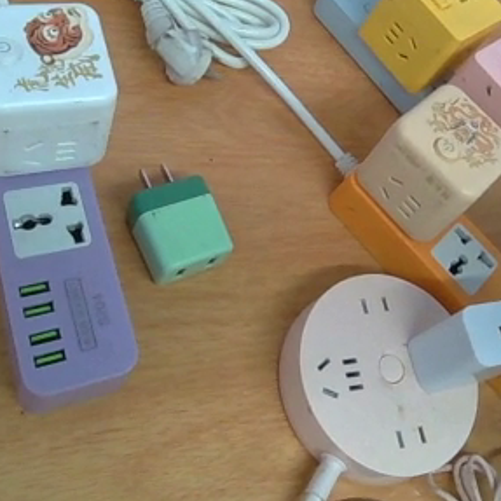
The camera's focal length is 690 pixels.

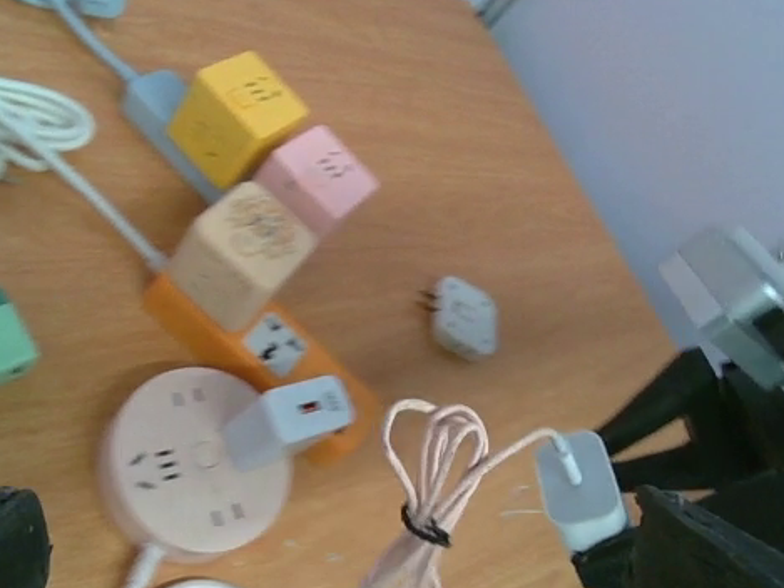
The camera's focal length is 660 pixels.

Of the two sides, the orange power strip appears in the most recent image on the left.
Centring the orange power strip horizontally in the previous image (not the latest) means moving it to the left.
